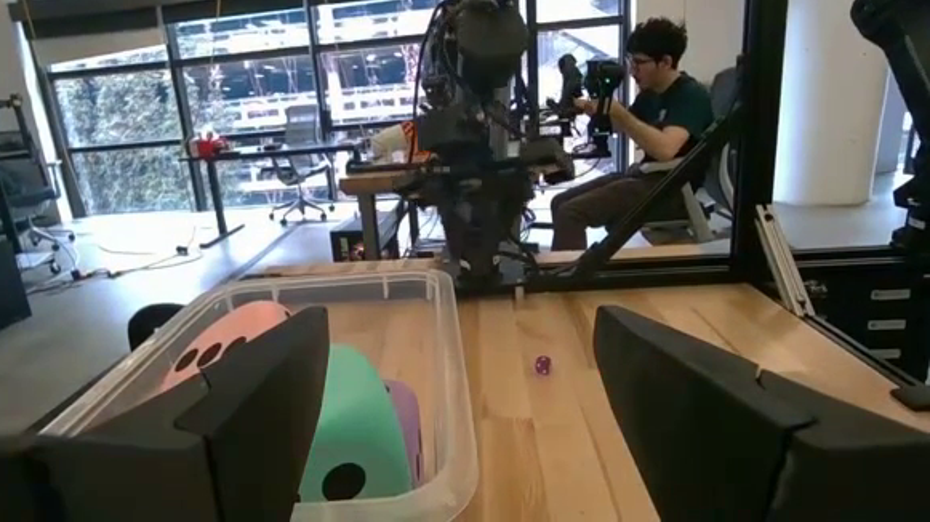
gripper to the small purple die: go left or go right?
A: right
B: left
A
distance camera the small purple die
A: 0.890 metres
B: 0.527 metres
B
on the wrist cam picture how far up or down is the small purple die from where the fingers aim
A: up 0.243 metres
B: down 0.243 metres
B
